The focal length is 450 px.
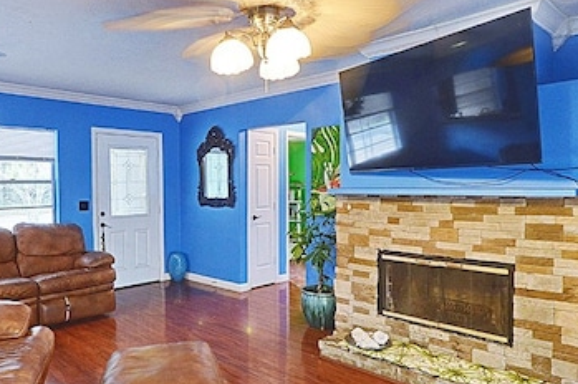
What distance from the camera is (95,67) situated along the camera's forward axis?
12.7 ft

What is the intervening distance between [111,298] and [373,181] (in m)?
2.80

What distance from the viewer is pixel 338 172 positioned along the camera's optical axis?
14.5 ft

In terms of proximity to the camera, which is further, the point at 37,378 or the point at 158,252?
the point at 158,252

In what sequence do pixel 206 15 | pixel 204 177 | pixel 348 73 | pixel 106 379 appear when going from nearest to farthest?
pixel 106 379 < pixel 206 15 < pixel 348 73 < pixel 204 177

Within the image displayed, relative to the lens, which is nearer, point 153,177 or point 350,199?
point 350,199

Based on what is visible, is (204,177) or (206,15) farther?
(204,177)

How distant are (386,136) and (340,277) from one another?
1274mm

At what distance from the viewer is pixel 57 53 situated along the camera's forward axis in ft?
11.3

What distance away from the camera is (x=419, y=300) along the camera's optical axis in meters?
3.38

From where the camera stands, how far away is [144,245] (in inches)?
227

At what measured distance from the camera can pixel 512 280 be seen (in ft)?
9.68

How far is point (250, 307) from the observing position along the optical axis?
4.79 m

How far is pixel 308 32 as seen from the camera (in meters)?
3.10

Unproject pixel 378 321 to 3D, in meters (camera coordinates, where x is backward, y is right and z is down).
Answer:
(-3.57, 0.67, 1.00)

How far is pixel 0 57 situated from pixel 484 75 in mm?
3585

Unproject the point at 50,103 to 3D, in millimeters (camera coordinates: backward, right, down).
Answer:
(-4852, -2702, -1001)

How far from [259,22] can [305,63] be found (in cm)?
183

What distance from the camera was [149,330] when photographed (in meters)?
4.00

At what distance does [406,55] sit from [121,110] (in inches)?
151

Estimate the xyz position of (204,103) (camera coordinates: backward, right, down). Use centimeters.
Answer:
(-566, -110, -112)

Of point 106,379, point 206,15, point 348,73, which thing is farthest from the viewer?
point 348,73

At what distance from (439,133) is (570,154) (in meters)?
0.70
